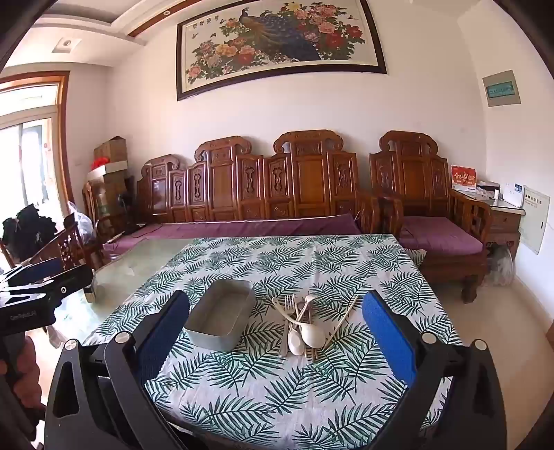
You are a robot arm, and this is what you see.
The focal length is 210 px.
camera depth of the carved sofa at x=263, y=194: 162 centimetres
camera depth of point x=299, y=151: 151 centimetres
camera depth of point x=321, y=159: 148 centimetres
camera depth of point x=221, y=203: 171 centimetres
